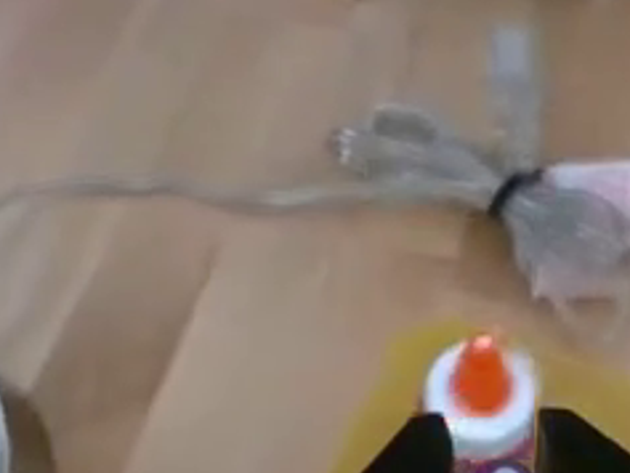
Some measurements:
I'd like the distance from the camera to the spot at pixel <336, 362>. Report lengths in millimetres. 337
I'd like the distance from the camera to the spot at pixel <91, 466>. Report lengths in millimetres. 325
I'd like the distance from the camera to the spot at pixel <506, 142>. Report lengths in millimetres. 375
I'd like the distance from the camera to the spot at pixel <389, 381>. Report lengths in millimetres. 329
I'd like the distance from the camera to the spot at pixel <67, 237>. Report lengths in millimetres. 389
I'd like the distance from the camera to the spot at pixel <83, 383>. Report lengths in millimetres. 345
